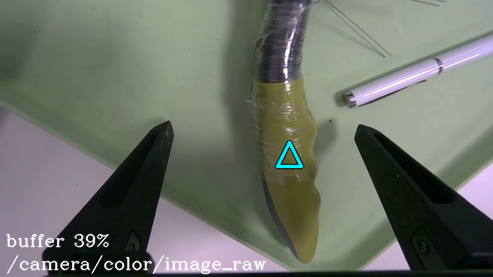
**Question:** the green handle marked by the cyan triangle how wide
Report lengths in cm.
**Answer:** 2.6

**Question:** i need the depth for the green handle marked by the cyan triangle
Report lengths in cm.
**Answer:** 11.2

